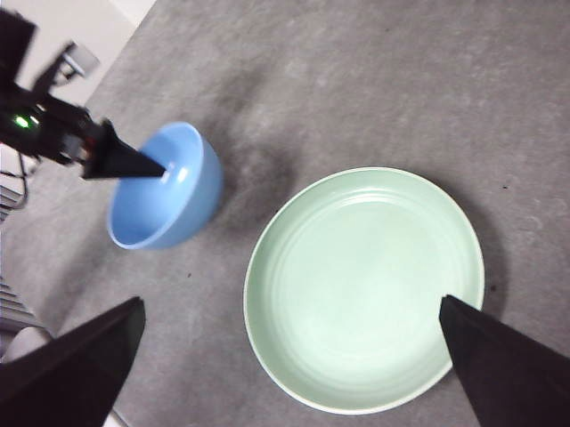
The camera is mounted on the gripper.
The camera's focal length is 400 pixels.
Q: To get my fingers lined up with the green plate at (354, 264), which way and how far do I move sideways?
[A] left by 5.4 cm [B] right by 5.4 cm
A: [B] right by 5.4 cm
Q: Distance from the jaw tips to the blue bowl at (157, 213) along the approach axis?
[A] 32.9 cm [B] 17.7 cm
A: [A] 32.9 cm
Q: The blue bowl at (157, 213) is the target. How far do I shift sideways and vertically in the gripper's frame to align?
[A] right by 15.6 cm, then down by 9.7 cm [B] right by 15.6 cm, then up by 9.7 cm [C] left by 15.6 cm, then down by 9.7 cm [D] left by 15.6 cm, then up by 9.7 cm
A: [C] left by 15.6 cm, then down by 9.7 cm
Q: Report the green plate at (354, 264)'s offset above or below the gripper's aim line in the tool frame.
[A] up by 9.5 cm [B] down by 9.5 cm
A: [B] down by 9.5 cm
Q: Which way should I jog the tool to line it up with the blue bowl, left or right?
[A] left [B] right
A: [A] left
